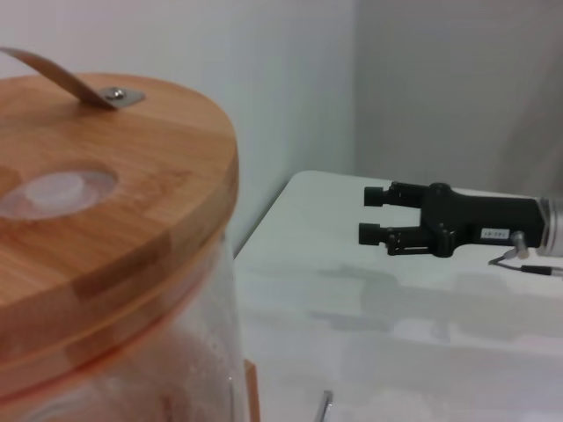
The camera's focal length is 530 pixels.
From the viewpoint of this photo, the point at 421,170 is 44.8 in away.
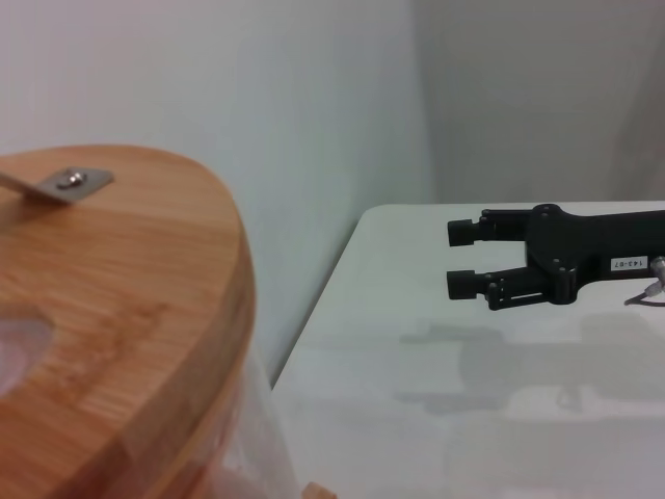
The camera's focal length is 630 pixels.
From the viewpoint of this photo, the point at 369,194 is 30.9 in away.
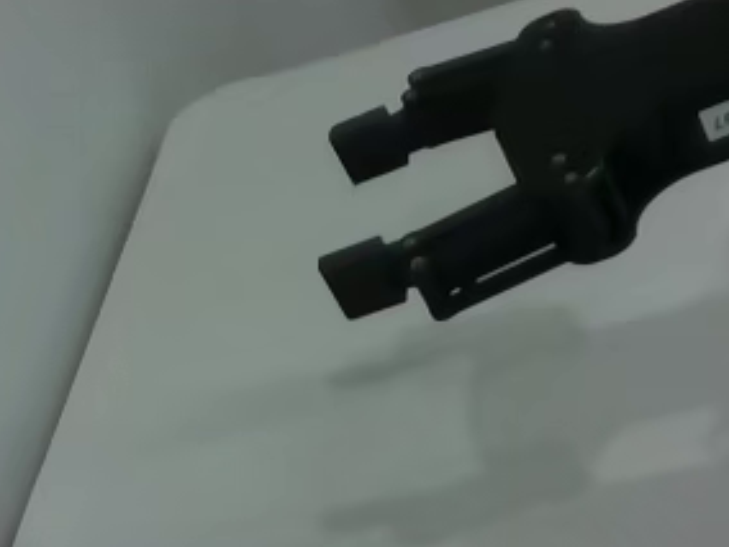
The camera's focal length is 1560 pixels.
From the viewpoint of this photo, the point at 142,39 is 28.2 in away.
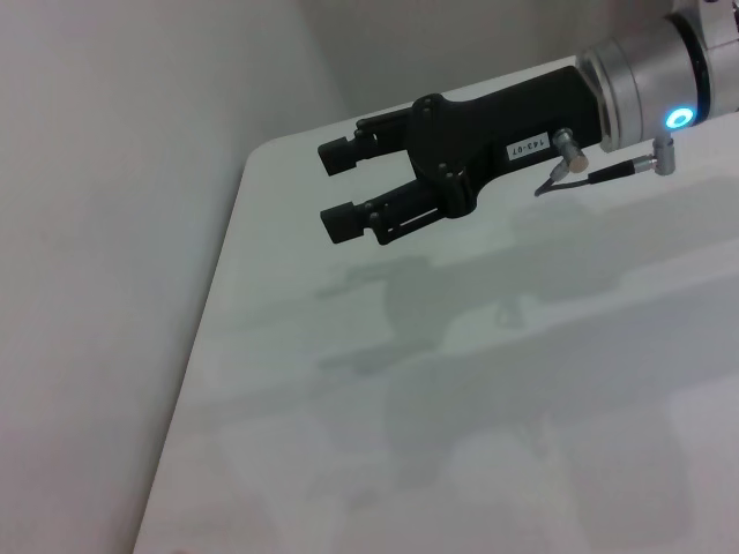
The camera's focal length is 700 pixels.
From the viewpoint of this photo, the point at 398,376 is 17.4 in away.
